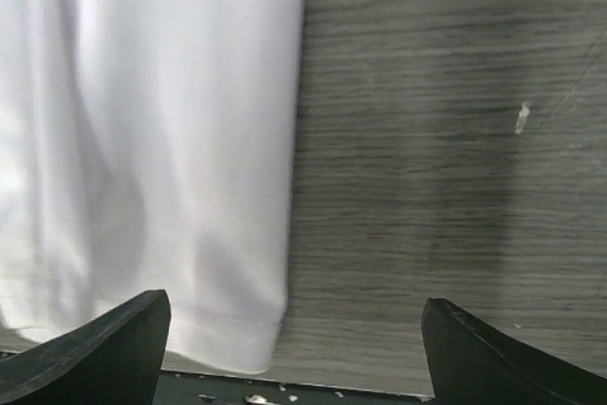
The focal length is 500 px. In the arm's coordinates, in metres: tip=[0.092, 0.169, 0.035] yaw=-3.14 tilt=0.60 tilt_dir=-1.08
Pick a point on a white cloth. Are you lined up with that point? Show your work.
White cloth: pixel (95, 97)
Where the gripper would land if lowered vertically: (317, 280)
Gap right in the image: about -0.080 m
Gap up in the image: about 0.059 m
Image right, in the arm's axes = (cos(yaw), sin(yaw)) = (cos(-3.14), sin(-3.14)) = (-1.000, -0.002)
Image up, in the arm's axes = (-sin(yaw), cos(yaw)) = (0.002, -1.000)
Move = gap right * image right + gap up * image up = -0.080 * (-1.000, -0.002) + 0.059 * (0.002, -1.000) = (0.080, -0.059) m
New position = tip + move = (0.092, 0.169) + (0.080, -0.059) = (0.172, 0.110) m
Length of the move = sqrt(0.080^2 + (-0.059)^2) = 0.099 m
Lined up (within 0.02 m)? 0.099 >= 0.02, so no
